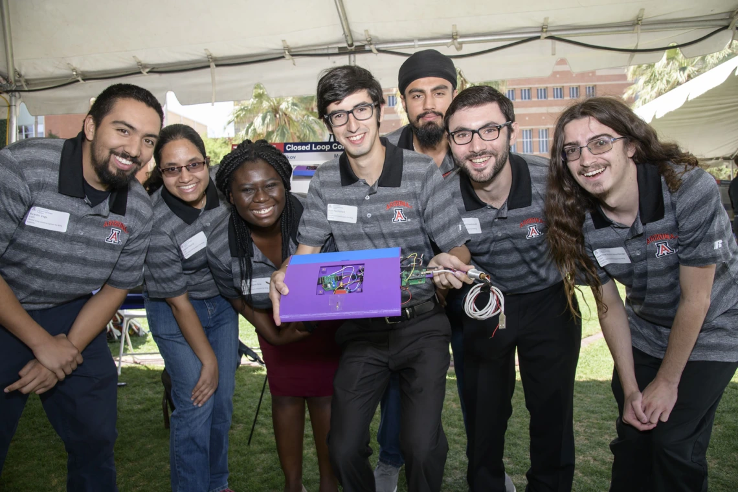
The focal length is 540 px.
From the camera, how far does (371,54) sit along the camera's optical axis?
5.38 meters

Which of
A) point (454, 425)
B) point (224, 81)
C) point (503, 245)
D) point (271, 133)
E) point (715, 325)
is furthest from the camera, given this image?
point (271, 133)

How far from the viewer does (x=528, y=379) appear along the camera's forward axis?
3109 mm

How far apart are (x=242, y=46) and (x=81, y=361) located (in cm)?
367

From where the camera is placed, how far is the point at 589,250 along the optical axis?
2.84 metres

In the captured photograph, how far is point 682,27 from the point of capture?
4.87m

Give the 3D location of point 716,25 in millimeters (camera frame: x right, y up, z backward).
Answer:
(3055, 1939, -4789)

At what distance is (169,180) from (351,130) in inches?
49.8

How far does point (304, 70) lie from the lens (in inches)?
219

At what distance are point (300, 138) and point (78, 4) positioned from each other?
74.5 feet

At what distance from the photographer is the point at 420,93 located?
12.8 ft

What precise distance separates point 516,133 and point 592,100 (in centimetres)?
49

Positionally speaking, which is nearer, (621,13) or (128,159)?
(128,159)

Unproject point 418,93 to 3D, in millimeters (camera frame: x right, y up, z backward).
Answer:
(354, 1090, -3893)

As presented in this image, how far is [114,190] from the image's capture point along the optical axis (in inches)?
117

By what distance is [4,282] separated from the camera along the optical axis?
2686 mm

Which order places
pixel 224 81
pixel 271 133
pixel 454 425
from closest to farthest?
pixel 454 425
pixel 224 81
pixel 271 133

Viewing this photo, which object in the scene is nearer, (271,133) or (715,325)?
(715,325)

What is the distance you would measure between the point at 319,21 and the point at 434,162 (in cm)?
283

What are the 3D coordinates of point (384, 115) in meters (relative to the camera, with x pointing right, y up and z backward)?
(1.38, 11.34, -47.31)

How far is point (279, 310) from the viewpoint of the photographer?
2.49 m

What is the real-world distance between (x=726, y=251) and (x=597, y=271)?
23.3 inches
